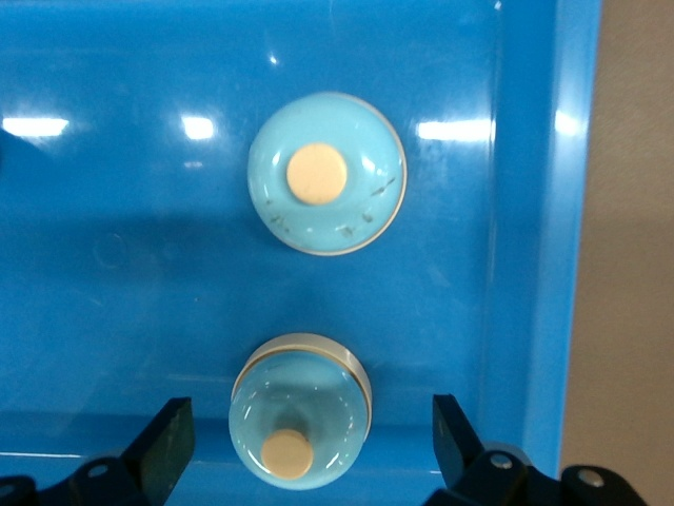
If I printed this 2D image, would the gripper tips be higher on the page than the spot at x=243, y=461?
yes
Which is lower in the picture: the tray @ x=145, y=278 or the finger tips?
the finger tips
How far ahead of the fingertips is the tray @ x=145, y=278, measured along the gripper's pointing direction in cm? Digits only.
3.1
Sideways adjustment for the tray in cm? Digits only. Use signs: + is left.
7.9
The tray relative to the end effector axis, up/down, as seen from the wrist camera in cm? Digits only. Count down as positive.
-4.5
